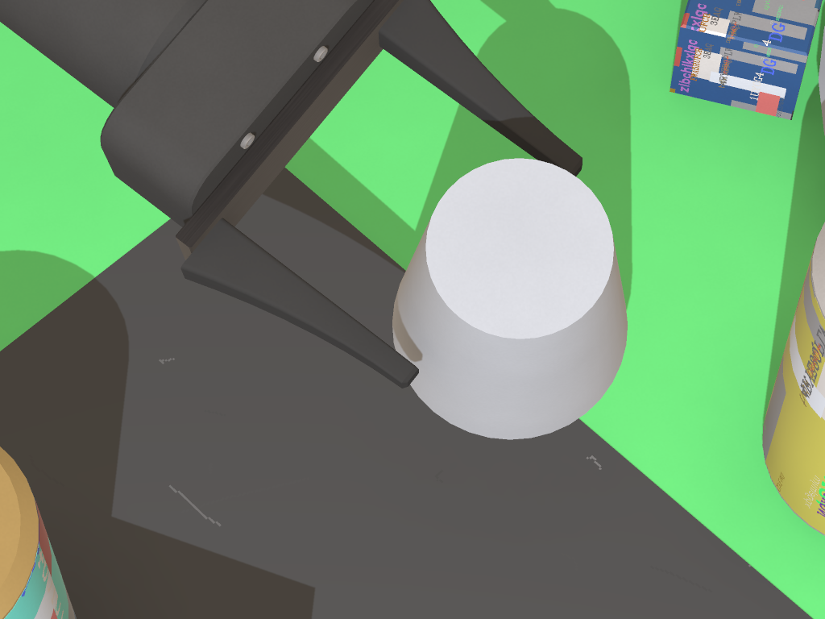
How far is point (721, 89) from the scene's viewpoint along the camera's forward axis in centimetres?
75.2

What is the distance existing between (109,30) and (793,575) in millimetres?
268

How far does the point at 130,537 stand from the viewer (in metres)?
0.67

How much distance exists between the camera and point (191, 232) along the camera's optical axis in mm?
619

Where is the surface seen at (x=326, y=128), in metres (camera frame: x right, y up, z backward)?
(-0.030, 0.064, -0.754)

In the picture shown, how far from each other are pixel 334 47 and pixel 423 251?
0.08 meters

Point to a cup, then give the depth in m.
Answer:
(513, 302), 0.580 m

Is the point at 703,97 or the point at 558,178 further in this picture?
the point at 703,97

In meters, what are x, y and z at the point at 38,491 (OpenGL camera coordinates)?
(-0.119, -0.058, -0.680)

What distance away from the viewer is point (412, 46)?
0.64 metres

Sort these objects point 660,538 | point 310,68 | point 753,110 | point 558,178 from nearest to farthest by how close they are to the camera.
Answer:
point 558,178, point 310,68, point 660,538, point 753,110

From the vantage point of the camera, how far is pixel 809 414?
2.054 ft

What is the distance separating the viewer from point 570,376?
24.32 inches

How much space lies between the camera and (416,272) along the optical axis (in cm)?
60.6

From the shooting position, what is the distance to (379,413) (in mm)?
694

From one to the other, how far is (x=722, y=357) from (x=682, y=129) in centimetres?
9.4

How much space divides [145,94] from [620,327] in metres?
0.16

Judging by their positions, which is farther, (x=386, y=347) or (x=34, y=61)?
(x=34, y=61)
